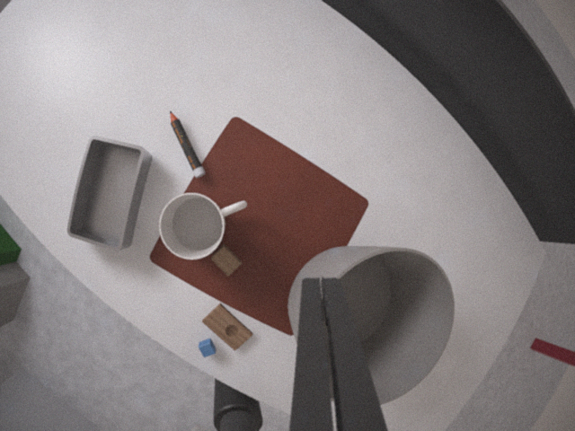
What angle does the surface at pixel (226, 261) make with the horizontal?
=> 0 degrees
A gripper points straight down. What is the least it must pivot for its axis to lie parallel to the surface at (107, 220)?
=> 90 degrees
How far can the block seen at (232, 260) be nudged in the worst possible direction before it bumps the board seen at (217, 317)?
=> 5.2 centimetres
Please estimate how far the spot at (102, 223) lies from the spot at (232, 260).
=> 21.7 centimetres
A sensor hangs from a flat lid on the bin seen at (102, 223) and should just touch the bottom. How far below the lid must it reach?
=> 4.0 centimetres
